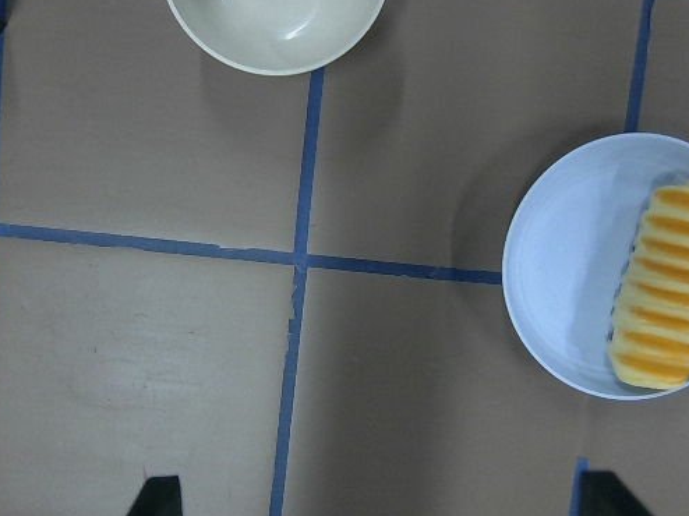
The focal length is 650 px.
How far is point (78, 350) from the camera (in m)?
0.50
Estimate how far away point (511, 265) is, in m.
0.49
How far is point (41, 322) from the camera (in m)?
0.50
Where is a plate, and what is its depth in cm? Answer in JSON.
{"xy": [571, 232], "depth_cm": 49.9}
